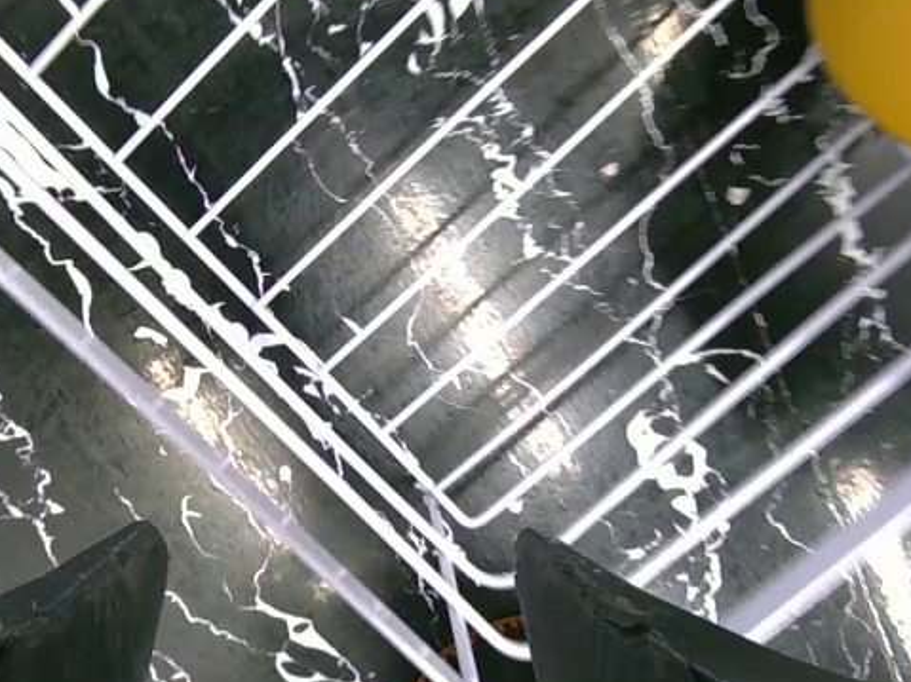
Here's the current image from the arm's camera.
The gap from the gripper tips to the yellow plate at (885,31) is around 18.7 centimeters.
